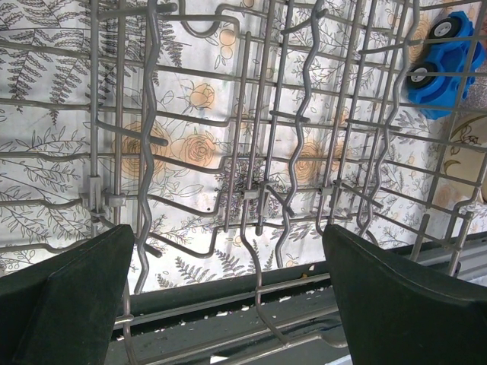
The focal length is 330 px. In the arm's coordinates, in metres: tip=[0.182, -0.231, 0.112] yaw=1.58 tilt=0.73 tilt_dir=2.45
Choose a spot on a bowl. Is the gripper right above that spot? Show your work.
Bowl: at (471, 133)
Going straight down, the gripper lands at: (159, 170)
Gap right in the image ~ 0.330 m
Gap up in the image ~ 0.005 m
Image right, in the arm's axes = (cos(yaw), sin(yaw)) = (cos(1.58), sin(1.58)) = (-0.009, 1.000)
Image up, in the arm's axes = (-sin(yaw), cos(yaw)) = (-1.000, -0.009)
Move = gap right * image right + gap up * image up = 0.330 * (-0.009, 1.000) + 0.005 * (-1.000, -0.009) = (-0.008, 0.330) m
Goal = tip + move = (0.182, -0.231) + (-0.008, 0.330) = (0.174, 0.099) m
Distance to move = sqrt((-0.008)**2 + 0.330**2) = 0.330 m
Lined up (within 0.02 m)? 0.330 >= 0.02, so no
